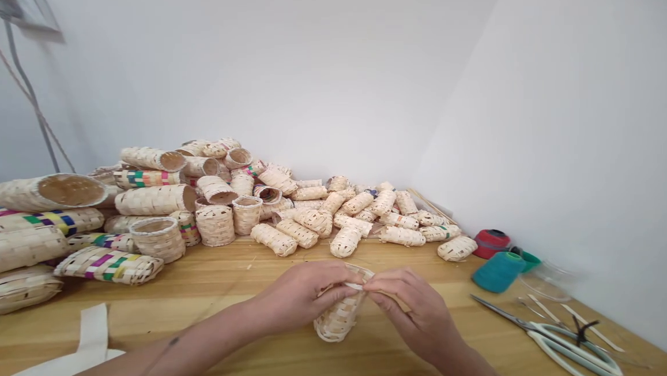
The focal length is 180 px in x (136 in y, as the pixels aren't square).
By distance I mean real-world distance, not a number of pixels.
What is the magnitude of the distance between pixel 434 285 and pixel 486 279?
0.10m

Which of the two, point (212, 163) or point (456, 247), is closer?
point (456, 247)

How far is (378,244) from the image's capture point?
0.48 m

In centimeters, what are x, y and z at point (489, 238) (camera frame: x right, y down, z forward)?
(40.0, 17.3, 47.0)

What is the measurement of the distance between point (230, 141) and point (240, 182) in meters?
0.18

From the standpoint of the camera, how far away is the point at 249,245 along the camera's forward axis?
40.6cm

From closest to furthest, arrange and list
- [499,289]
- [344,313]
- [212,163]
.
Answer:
[344,313] → [499,289] → [212,163]

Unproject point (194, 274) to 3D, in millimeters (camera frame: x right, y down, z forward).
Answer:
(-250, 207, 307)

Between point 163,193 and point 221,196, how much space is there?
0.11 metres

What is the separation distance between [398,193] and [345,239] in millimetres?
346

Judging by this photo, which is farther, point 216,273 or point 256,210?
point 256,210

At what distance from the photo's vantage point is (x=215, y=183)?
409 millimetres

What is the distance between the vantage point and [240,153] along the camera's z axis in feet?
1.86

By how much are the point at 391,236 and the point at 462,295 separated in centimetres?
19.5

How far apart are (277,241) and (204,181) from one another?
0.26 metres

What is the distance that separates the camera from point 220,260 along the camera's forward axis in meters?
0.34

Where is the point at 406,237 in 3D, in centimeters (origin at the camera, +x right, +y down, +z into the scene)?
(18.9, 17.2, 47.0)

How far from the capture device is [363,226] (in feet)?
1.58

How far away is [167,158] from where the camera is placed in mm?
433

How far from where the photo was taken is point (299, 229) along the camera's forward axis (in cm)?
41.9

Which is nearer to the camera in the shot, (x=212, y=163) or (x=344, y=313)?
(x=344, y=313)

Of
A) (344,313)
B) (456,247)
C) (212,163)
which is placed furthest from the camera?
(212,163)

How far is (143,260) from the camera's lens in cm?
27.4
